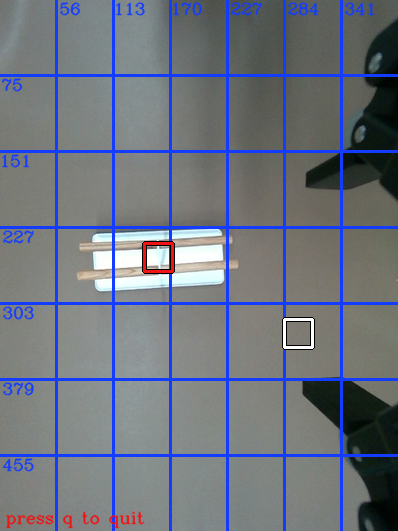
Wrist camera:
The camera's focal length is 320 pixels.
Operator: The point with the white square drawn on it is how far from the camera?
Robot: 64.4 centimetres
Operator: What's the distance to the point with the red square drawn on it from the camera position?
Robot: 59.4 centimetres
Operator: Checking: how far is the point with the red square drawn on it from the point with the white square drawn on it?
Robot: 31.8 centimetres
